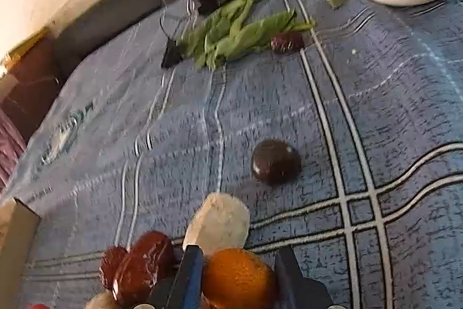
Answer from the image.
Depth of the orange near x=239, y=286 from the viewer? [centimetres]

About 11.2 centimetres

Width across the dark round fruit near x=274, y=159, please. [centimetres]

About 2.6 centimetres

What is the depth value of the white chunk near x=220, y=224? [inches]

About 5.5 inches

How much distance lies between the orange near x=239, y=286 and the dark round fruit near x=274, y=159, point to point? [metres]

About 0.070 metres

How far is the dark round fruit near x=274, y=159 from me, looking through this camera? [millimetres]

About 155 millimetres

